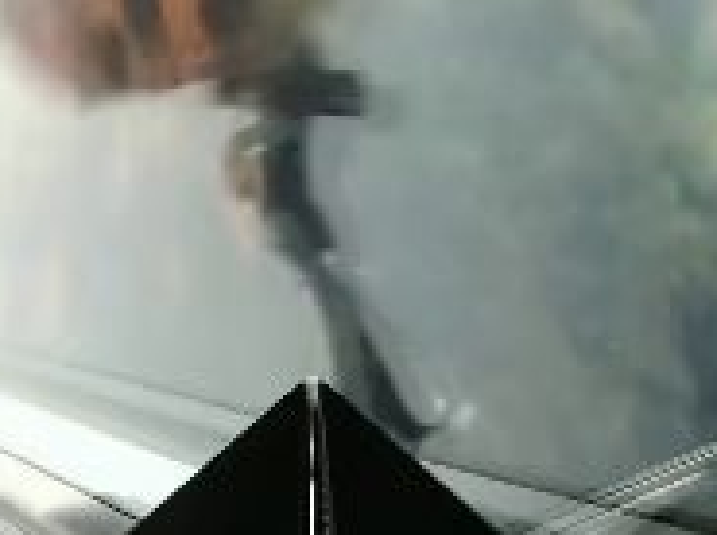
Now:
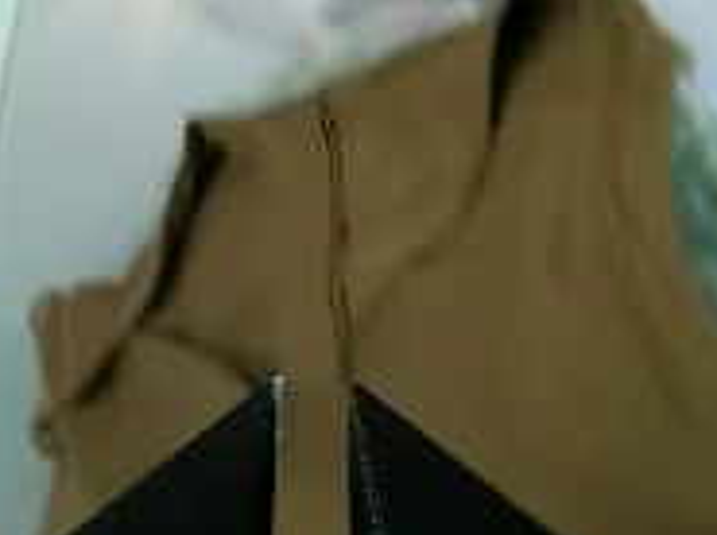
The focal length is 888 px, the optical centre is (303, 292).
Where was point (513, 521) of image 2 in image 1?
on the gripper
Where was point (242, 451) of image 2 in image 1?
on the gripper
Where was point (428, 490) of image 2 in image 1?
on the gripper
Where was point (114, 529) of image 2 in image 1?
on the gripper
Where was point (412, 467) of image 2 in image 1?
on the gripper
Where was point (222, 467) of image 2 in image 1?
on the gripper
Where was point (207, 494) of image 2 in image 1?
on the gripper
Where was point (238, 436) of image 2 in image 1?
on the gripper
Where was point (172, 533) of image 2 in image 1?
on the gripper
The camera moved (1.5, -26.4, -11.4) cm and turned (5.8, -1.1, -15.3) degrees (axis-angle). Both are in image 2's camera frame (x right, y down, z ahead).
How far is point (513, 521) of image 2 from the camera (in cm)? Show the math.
Same point in image 1: it moves with the camera, so can't triangulate
Estimated depth ~ 13.4 cm
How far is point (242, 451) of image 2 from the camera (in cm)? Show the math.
Same point in image 1: it moves with the camera, so can't triangulate
Estimated depth ~ 15.9 cm
